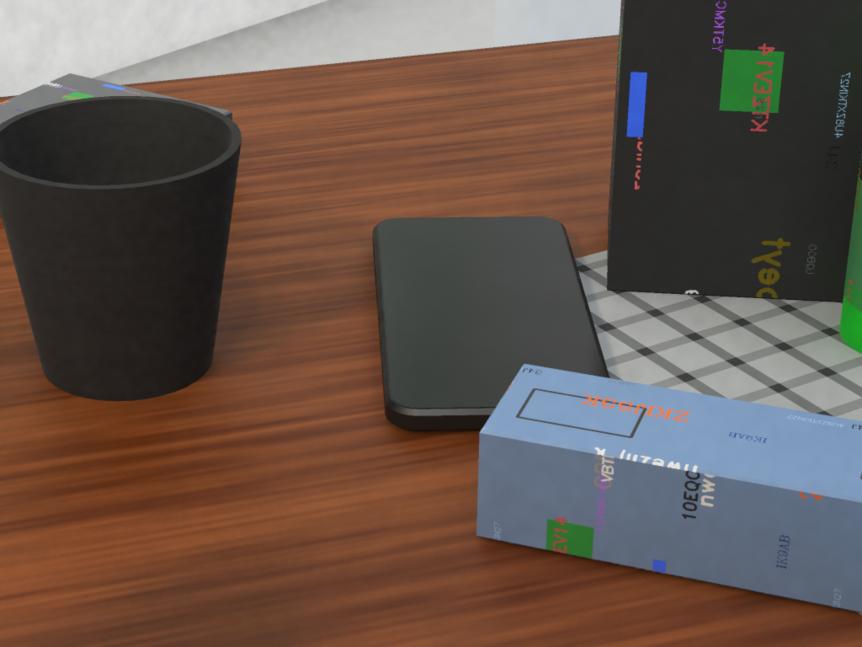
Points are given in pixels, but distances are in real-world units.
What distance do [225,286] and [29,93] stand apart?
0.155 metres

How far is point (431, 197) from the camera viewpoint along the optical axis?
0.776m

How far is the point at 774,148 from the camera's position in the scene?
2.186ft

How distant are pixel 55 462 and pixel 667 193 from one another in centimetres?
23.7

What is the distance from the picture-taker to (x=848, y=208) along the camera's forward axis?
2.210 ft

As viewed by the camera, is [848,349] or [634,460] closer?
[634,460]

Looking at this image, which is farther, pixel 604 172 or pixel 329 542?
pixel 604 172

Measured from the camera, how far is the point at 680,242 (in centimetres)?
68.5

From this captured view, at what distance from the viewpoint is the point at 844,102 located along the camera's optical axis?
65.6 centimetres

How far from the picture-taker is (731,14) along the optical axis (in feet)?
2.120

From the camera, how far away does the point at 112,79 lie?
368.5 centimetres

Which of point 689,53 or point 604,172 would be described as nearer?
point 689,53

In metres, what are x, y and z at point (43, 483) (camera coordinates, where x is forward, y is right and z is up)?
(0.575, -0.117, -0.048)

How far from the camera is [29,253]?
59.7 cm

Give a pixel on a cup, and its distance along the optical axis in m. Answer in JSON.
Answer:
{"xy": [120, 245], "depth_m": 0.586}

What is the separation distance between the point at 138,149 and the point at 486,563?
204mm

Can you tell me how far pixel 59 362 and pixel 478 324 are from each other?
0.466 feet

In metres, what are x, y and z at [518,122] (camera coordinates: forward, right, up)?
(0.854, 0.039, 0.090)
